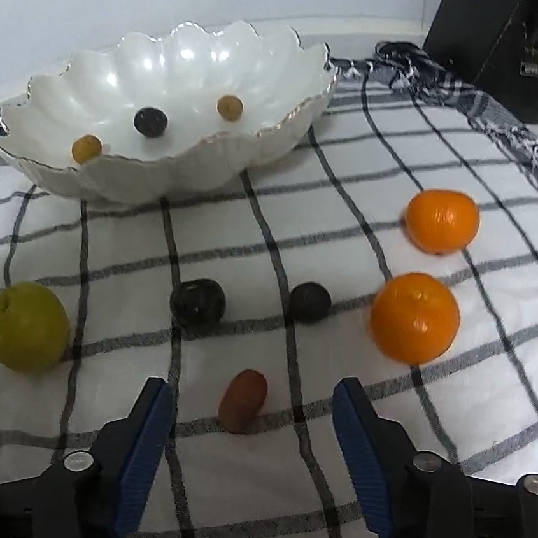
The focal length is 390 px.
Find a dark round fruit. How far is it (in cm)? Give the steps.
Location: (198, 300)
Edges: (170, 305), (225, 299)
Span in pixels = sqrt((225 - 170)**2 + (305 - 299)**2) = 55 px
Physical span ~ 2.8 cm
Distance = focal length * physical span / span in pixels = 390 * 2.8 / 55 = 19.9 cm
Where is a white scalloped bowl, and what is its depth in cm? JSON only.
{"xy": [181, 74], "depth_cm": 37.0}
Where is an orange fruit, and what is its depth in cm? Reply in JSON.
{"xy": [414, 315], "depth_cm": 16.6}
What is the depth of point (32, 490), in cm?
6.7
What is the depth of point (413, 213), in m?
0.218
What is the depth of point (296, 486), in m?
0.150
